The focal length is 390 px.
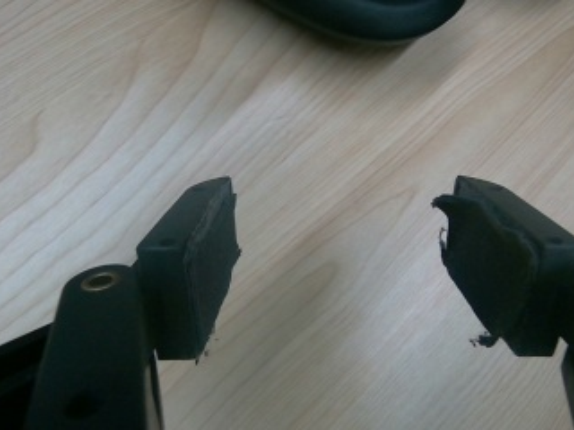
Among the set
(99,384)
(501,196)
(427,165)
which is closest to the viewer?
(99,384)

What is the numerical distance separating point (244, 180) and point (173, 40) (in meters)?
0.075

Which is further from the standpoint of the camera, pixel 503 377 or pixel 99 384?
pixel 503 377

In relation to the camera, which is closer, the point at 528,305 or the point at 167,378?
the point at 528,305

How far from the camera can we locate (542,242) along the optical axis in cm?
7.0

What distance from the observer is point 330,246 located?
16.5 centimetres

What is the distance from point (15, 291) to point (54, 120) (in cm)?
7.2

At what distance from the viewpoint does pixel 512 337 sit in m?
0.077

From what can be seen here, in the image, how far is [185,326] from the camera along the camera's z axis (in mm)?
80

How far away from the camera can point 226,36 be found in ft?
0.607

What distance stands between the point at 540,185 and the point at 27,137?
22.9 centimetres

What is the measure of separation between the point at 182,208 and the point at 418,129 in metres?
0.128

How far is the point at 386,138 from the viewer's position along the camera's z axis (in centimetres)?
17.7

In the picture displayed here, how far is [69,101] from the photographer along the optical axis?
17.6 centimetres

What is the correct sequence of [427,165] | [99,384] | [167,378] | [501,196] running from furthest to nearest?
1. [427,165]
2. [167,378]
3. [501,196]
4. [99,384]

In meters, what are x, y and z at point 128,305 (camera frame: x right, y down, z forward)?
(-0.027, 0.016, 0.069)

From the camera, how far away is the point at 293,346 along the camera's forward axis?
0.156 meters

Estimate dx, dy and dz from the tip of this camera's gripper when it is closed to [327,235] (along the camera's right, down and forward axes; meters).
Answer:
(0.004, 0.013, 0.059)

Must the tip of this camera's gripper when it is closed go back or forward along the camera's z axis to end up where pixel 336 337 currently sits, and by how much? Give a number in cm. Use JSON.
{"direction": "forward", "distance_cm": 5.0}

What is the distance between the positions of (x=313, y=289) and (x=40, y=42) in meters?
0.163

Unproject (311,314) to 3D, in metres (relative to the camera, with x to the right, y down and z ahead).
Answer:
(0.010, 0.041, 0.159)

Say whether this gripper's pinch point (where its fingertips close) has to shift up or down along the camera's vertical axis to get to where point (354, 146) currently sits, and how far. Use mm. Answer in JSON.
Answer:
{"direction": "up", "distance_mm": 27}

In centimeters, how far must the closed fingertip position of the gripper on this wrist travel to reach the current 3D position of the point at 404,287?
7.5

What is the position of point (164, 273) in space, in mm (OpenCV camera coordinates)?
(-23, 11, 77)

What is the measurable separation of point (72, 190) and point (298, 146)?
96 millimetres

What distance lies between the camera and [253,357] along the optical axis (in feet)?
0.507

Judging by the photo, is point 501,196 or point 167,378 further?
point 167,378
